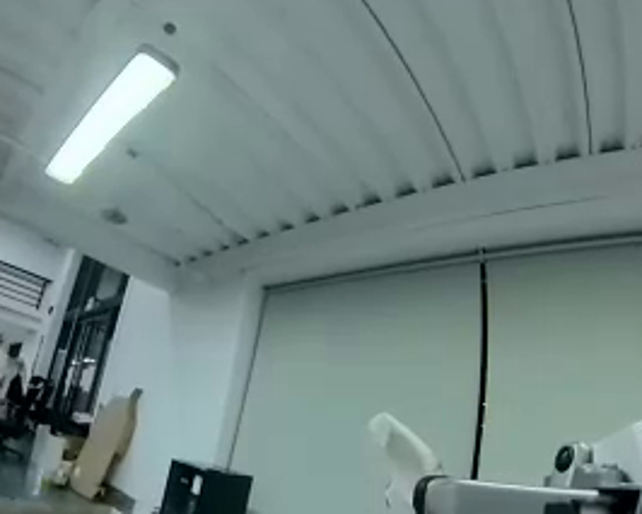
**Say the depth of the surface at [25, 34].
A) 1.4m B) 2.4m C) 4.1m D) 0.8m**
A

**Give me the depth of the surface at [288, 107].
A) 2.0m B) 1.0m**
A

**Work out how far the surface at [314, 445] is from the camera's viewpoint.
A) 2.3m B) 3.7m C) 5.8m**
A

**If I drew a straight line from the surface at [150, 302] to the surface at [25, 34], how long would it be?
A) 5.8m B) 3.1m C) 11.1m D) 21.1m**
B

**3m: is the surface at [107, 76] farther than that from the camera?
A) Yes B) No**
B

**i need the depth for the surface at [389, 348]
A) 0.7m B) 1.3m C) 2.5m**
C

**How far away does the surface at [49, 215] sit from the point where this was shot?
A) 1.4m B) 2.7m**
B

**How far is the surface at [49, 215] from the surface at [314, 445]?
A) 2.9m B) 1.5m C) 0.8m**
A

